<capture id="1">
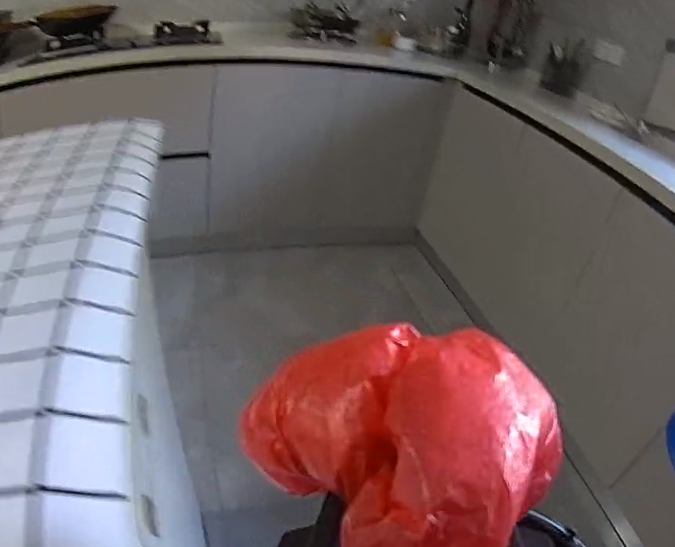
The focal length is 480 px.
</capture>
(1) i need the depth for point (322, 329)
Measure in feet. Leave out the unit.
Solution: 5
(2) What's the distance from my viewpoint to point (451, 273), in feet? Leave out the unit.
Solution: 6
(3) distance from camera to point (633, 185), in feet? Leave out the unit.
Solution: 3
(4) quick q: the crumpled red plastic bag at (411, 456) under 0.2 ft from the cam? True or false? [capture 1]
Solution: False
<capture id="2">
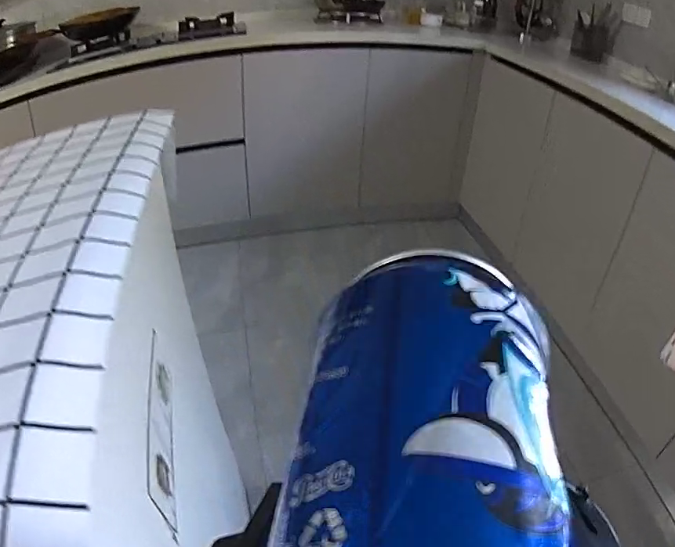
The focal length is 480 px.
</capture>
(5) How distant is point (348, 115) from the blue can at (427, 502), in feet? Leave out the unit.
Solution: 6
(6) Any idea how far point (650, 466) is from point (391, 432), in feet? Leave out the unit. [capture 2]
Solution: 4
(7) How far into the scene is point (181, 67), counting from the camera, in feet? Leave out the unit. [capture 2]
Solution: 5
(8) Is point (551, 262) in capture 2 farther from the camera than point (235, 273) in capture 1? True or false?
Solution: False
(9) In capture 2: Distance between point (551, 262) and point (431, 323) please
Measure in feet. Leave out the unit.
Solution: 5
